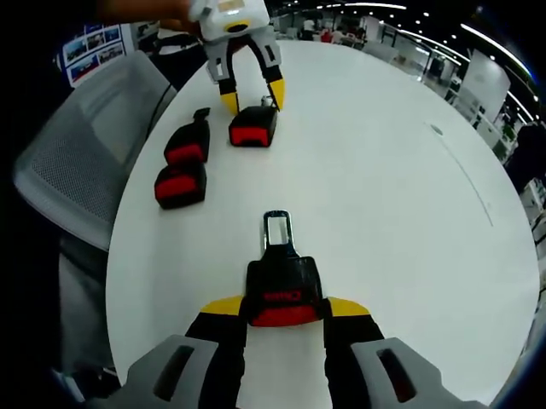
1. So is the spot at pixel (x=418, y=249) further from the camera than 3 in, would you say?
yep
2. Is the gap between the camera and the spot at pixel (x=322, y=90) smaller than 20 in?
yep
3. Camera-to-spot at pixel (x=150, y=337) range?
4.1 in
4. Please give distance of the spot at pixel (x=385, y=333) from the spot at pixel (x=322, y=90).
17.0 in
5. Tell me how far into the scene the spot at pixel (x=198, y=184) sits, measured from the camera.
6.3 in
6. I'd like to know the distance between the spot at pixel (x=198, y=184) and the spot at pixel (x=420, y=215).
10.0 in
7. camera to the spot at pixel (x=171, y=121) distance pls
10.6 in
